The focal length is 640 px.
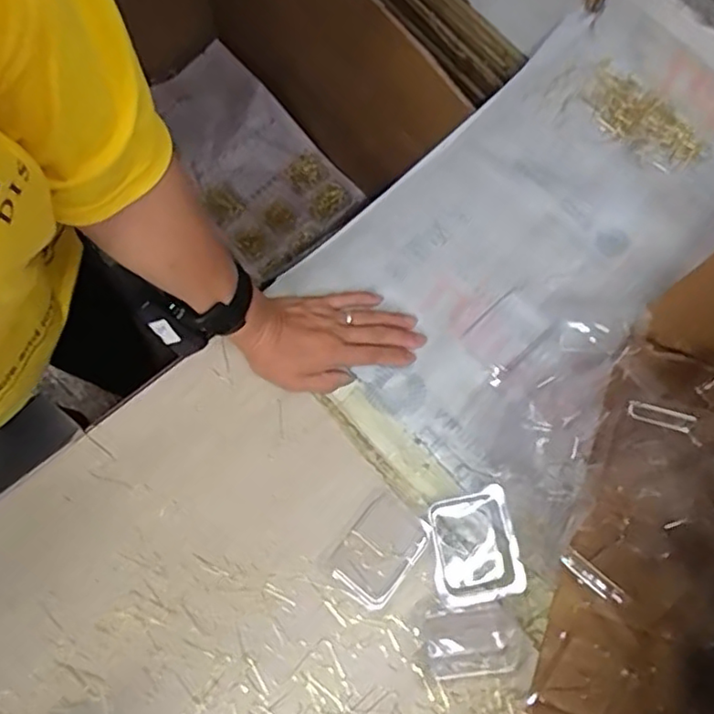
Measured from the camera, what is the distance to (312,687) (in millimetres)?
530

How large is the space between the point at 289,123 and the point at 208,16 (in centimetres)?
22.4

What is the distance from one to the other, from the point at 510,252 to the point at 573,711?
1.364 feet

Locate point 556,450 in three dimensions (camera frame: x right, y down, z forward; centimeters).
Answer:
(18.1, 8.5, 57.7)

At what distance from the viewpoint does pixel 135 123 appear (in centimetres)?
34.5

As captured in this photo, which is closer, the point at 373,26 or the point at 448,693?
the point at 448,693

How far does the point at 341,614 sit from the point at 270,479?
0.429 ft

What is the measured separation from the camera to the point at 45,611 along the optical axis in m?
0.539

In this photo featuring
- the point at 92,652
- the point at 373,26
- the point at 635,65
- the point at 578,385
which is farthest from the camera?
the point at 373,26

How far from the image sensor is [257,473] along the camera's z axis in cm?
58.1

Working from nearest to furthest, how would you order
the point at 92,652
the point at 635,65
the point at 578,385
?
the point at 92,652, the point at 578,385, the point at 635,65

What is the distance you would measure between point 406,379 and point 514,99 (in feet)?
1.144

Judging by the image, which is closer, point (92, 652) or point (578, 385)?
point (92, 652)

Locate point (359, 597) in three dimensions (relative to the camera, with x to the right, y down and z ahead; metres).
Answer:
(0.002, 0.207, 0.547)

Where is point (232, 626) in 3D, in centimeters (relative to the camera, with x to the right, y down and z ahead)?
(-10.6, 22.9, 54.0)

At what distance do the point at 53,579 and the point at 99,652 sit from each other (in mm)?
73

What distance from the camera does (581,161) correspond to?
66.8cm

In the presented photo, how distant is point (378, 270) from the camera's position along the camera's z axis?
25.01 inches

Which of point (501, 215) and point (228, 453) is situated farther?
point (501, 215)

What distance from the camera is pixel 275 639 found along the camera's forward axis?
54.0cm

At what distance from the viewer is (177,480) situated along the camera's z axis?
0.577 meters

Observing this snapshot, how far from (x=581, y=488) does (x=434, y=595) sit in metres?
0.161

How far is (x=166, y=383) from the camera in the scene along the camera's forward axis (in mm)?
599
